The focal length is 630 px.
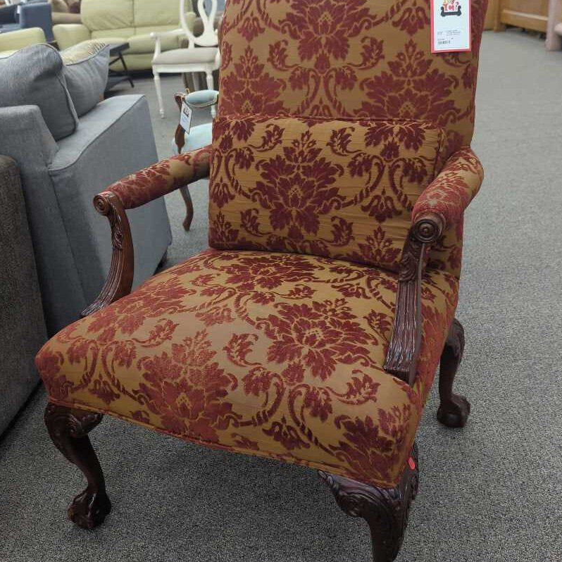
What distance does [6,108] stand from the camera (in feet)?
5.05

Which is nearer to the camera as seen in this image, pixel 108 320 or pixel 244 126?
pixel 108 320

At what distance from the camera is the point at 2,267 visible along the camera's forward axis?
4.70 feet

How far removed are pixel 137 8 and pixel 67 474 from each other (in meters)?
6.50

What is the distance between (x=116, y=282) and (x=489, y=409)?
2.92 ft

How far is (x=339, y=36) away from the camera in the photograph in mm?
1247

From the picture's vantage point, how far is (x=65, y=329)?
3.67 feet

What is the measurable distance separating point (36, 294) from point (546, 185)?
2140 millimetres

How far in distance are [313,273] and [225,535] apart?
526 mm

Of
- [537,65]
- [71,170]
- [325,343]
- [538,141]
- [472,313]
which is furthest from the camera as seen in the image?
[537,65]

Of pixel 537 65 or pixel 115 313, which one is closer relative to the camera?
pixel 115 313

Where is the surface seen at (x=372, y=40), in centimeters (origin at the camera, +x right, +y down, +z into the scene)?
(18, -47, 122)

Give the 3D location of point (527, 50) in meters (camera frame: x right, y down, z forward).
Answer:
(2.25, -2.10, 5.76)

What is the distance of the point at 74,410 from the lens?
110 centimetres

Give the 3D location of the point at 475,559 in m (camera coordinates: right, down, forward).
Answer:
(0.34, 0.49, 1.10)

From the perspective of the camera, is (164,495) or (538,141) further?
(538,141)

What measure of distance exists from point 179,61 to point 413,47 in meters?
3.73

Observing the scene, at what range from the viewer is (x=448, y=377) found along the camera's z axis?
1.37m

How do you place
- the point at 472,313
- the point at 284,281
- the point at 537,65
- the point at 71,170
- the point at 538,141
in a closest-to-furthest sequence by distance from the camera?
the point at 284,281
the point at 71,170
the point at 472,313
the point at 538,141
the point at 537,65

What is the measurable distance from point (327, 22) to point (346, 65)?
0.09 metres

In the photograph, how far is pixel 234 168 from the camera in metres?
1.29

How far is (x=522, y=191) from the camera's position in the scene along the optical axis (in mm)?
2692

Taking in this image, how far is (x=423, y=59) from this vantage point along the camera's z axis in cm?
120
